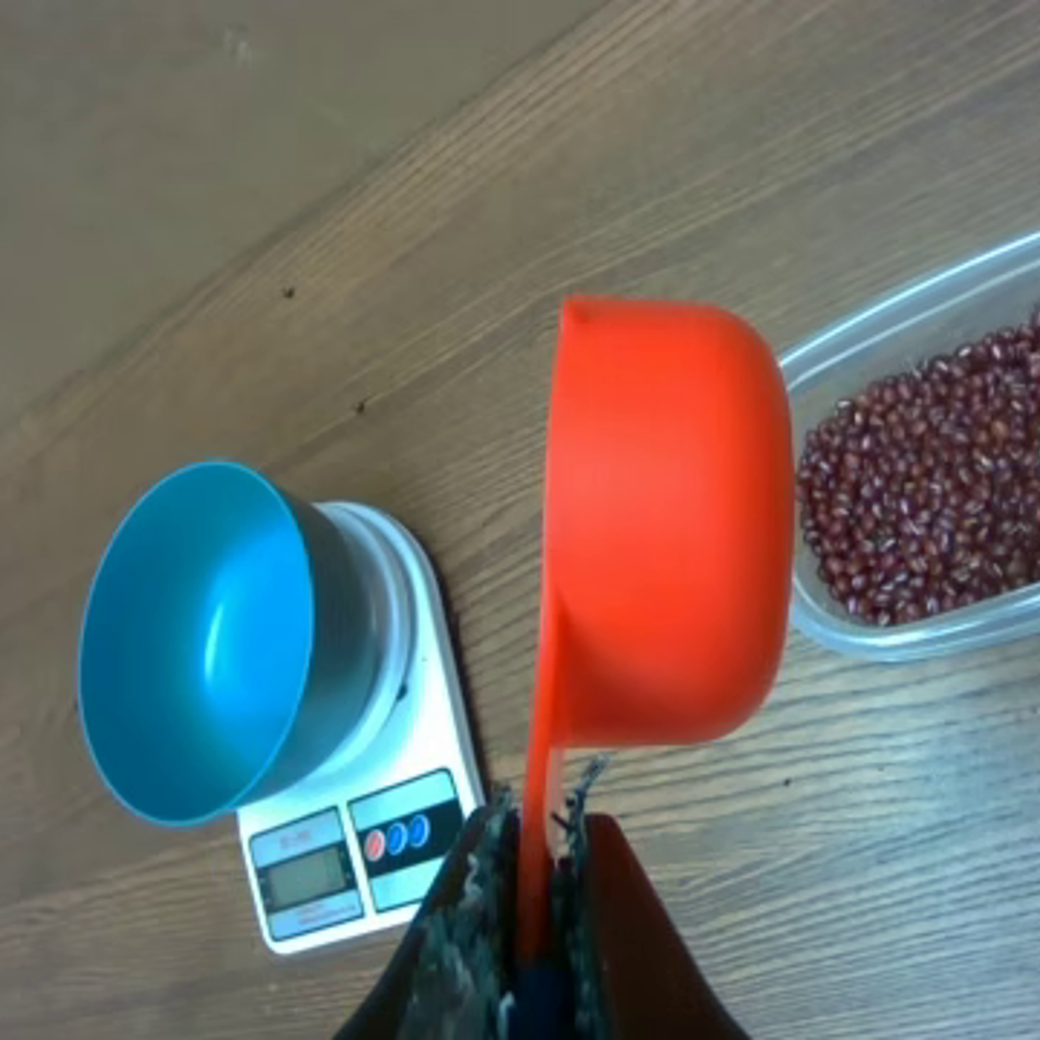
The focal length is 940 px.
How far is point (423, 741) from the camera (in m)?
0.45
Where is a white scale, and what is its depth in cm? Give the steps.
Pixel: (348, 839)
Edges: (323, 943), (426, 558)
Apparent size = √((426 − 323)² + (943 − 558)²) = 399 px
Physical size ≈ 19.9 cm
Depth = focal length × physical size ÷ apparent size = 940 × 19.9 ÷ 399 = 46.9 cm
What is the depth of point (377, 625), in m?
0.45
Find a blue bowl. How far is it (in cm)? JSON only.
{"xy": [223, 625], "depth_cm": 50.7}
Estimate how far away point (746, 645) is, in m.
0.10
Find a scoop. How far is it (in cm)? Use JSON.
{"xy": [668, 492], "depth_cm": 9.2}
